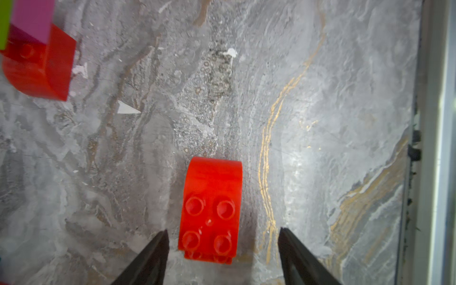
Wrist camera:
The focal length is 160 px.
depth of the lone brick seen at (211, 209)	85 mm.
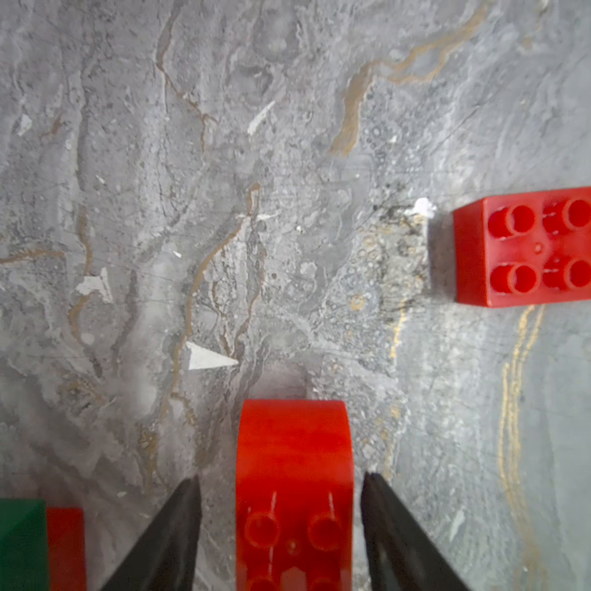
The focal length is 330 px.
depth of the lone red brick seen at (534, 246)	101 mm.
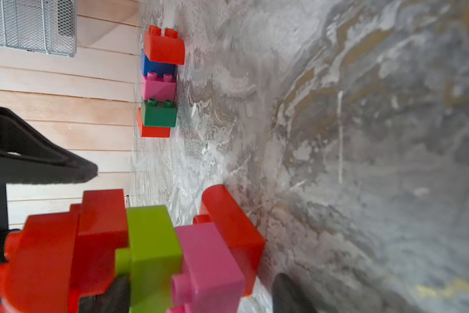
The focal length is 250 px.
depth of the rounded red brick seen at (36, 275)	84 mm.
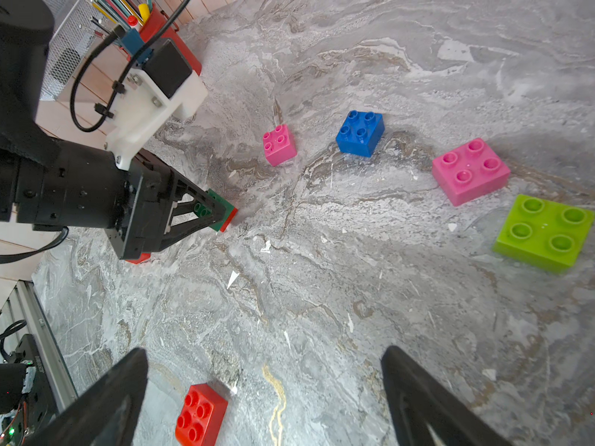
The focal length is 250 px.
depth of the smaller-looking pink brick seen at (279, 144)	279 mm.
